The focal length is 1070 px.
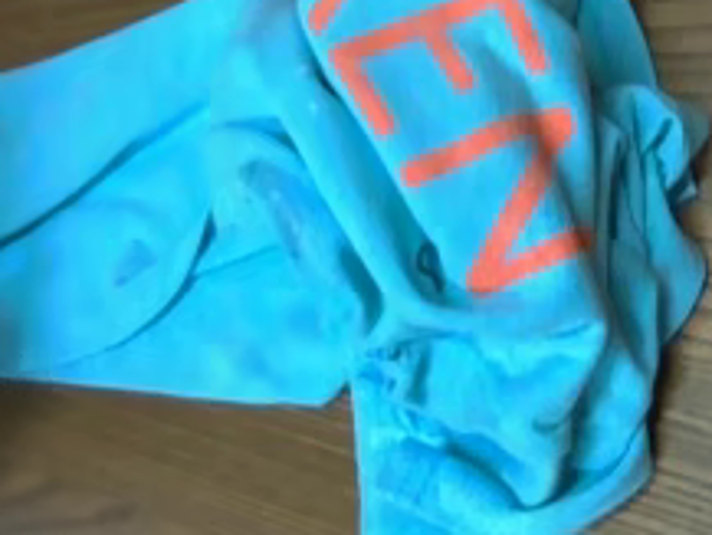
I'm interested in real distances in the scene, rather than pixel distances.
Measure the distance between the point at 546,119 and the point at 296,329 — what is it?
16.8cm

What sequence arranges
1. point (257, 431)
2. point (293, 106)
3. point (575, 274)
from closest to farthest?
point (575, 274) < point (293, 106) < point (257, 431)

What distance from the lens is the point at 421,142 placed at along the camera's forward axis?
0.306 metres

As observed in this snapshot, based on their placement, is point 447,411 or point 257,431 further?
point 257,431

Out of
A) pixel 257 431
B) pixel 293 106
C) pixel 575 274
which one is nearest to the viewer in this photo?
pixel 575 274

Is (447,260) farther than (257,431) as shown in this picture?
No

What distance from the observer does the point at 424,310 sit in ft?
1.003

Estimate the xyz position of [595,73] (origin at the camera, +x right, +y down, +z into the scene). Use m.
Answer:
(0.078, -0.063, 0.339)

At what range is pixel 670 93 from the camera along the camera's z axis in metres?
0.340

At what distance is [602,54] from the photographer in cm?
33.9

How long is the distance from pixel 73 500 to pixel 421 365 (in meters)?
0.231

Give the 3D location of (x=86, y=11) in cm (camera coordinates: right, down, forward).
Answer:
(-11.5, -11.6, 51.9)

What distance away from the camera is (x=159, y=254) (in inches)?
19.02

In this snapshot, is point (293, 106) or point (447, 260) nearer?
point (447, 260)

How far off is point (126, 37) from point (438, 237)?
24.3 cm

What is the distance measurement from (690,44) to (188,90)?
0.220 meters

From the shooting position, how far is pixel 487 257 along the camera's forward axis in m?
0.298

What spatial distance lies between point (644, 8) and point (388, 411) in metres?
0.164

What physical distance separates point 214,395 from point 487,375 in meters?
0.165

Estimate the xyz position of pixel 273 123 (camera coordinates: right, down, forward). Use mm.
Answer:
(-23, -45, 349)

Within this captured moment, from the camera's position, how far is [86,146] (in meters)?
0.503

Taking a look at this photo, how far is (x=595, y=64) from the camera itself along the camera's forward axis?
0.340 meters

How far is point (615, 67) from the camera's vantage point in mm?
339
